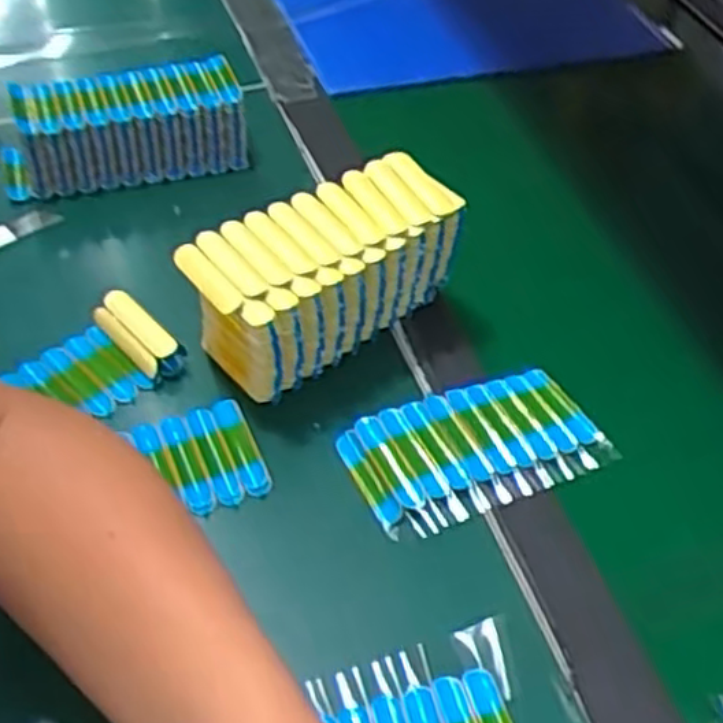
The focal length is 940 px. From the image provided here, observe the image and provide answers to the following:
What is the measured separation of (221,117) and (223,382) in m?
0.207

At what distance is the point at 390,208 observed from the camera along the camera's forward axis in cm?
54.9

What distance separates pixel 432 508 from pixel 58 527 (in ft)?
0.694

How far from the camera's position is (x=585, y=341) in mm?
1026

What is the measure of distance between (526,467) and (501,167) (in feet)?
1.470

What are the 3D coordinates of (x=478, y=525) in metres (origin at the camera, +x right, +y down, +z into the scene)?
(0.062, 0.087, 0.496)

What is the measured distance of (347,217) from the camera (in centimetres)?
54.9

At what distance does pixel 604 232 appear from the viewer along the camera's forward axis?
3.158ft

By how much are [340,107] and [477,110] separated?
0.445ft

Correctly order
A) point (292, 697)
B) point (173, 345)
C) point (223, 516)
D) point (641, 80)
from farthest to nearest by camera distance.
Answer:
point (641, 80) > point (173, 345) > point (223, 516) > point (292, 697)

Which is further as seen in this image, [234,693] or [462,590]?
[462,590]

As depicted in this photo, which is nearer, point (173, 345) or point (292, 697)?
point (292, 697)

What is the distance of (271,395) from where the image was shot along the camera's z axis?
1.776 ft

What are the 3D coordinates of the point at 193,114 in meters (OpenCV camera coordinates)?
(-0.116, -0.171, 0.654)

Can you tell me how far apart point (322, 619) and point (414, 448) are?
0.357 feet

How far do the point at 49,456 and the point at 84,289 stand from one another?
25.6 centimetres

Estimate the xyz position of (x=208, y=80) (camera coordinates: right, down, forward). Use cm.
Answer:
(-10.8, -20.0, 67.2)

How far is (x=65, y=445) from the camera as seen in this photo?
38.0 centimetres

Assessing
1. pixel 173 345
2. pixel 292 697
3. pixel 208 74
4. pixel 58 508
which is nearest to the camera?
pixel 292 697

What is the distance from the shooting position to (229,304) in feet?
1.623

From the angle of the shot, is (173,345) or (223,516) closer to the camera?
(223,516)

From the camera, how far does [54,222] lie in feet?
2.122

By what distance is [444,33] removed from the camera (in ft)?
3.073
